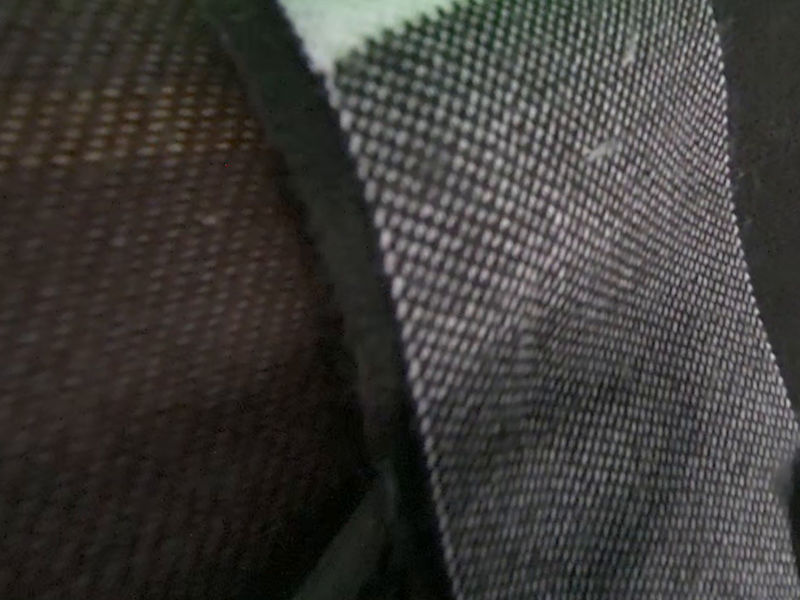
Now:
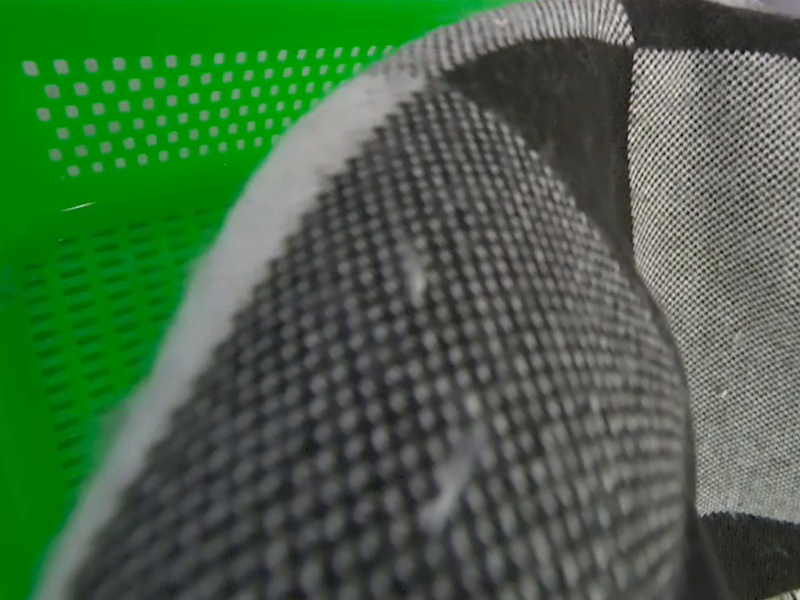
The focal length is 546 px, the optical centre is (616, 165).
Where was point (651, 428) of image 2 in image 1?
moved
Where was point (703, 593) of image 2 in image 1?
on the gripper
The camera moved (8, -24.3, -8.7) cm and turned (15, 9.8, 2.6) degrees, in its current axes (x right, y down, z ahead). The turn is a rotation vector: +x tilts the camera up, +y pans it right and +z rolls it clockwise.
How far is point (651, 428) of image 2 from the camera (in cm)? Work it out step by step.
Match in image 1: it moved, so can't triangulate
Estimated depth ≈ 6.7 cm
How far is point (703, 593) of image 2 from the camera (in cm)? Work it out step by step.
Match in image 1: it moves with the camera, so can't triangulate
Estimated depth ≈ 6.2 cm
